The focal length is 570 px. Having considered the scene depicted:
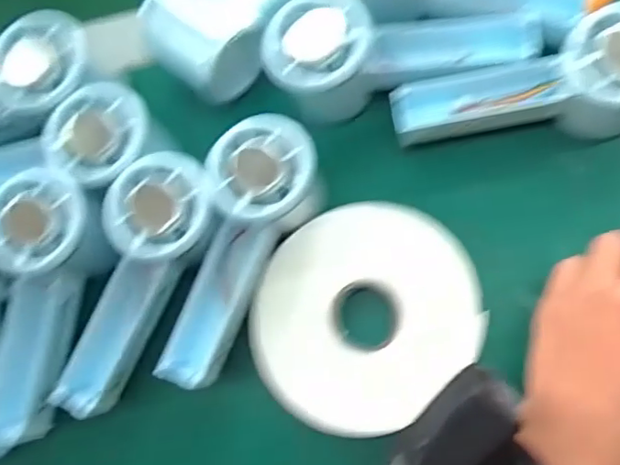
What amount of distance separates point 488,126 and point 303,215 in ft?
0.406

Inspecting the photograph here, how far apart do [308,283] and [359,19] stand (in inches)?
6.03

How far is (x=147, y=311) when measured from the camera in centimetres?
35.5

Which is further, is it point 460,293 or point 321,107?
point 321,107

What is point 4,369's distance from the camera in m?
0.349

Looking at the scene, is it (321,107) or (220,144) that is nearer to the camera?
(220,144)

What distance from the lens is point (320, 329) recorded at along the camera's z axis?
0.329 metres

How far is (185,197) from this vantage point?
0.327 metres

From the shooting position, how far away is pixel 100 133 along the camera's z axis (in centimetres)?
35.6

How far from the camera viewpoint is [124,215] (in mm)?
333

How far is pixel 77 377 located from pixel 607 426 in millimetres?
288

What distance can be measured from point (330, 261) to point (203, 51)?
14.4 centimetres

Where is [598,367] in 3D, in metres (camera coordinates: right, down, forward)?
(0.127, 0.059, 0.233)

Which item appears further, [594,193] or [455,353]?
[594,193]

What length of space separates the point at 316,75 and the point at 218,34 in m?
0.070

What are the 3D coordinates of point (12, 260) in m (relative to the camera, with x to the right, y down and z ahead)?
(-0.162, 0.016, 0.336)

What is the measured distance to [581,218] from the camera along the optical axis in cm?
35.4

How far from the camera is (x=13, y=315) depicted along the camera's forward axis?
0.351 meters

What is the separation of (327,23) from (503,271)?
0.641 ft

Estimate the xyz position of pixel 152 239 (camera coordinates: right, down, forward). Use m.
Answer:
(-0.084, 0.005, 0.325)

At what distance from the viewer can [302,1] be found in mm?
333
